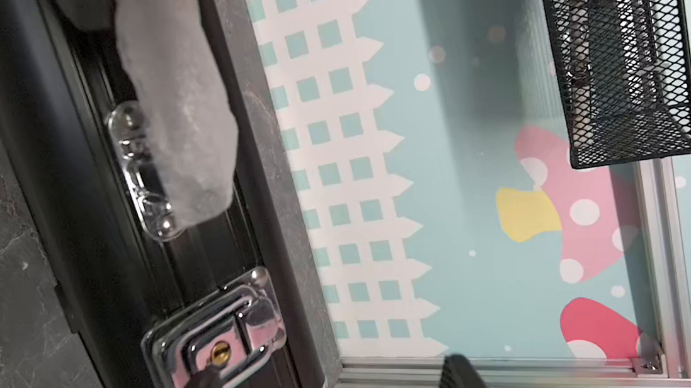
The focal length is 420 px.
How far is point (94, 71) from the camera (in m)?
0.095
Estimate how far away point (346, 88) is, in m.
0.583
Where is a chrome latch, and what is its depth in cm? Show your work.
Pixel: (230, 331)
Endpoints: (195, 305), (241, 382)
Span in the image = √((241 - 195)² + (382 - 305)²) = 90 px
Physical span ≈ 2.4 cm
Depth = focal length × physical span / span in the image = 420 × 2.4 / 90 = 11.2 cm
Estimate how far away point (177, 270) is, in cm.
10.3
